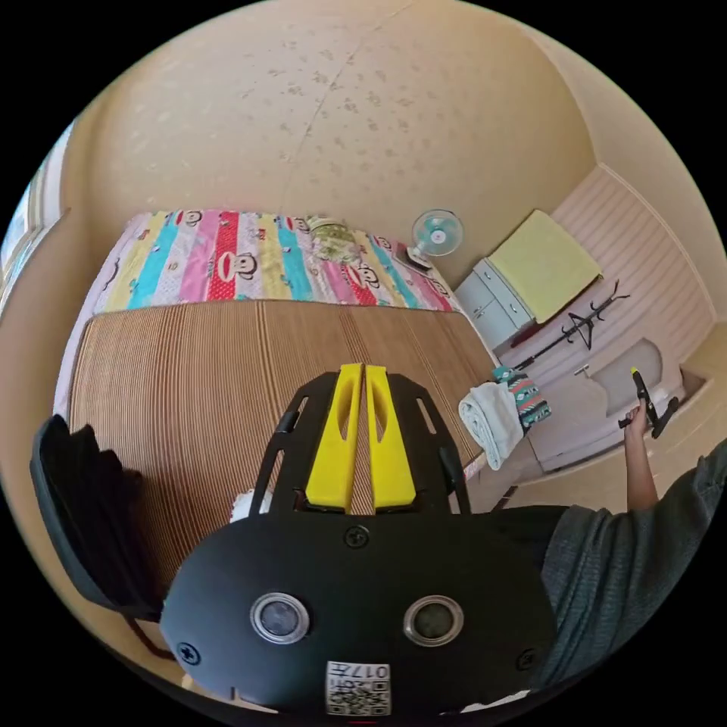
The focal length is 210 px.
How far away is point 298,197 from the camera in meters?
0.990

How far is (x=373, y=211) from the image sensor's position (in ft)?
4.120

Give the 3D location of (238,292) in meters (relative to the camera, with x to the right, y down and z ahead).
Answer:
(-0.470, -0.283, 0.664)

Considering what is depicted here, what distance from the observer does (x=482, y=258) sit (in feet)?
6.890

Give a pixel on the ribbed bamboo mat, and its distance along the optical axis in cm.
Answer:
(227, 363), 52.9 cm

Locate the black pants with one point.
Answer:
[86, 516]

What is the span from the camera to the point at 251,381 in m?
0.543

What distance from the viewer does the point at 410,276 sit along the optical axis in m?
1.325

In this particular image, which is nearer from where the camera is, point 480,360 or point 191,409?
point 191,409

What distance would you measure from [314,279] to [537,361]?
8.543 ft

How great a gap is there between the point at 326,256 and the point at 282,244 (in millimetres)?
243

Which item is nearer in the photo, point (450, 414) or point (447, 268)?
point (450, 414)

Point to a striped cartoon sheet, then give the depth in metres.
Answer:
[250, 260], 0.764 metres

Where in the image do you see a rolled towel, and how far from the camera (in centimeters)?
(488,421), 75.6 centimeters

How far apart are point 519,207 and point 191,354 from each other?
2856 millimetres

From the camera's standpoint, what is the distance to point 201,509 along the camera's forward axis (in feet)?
1.078

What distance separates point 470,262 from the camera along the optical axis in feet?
6.971

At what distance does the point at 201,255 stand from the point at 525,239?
9.398 feet

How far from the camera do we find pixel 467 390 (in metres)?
0.926

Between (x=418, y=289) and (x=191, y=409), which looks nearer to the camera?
(x=191, y=409)

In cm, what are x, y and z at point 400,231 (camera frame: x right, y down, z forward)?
(26.3, -110.6, 147.6)
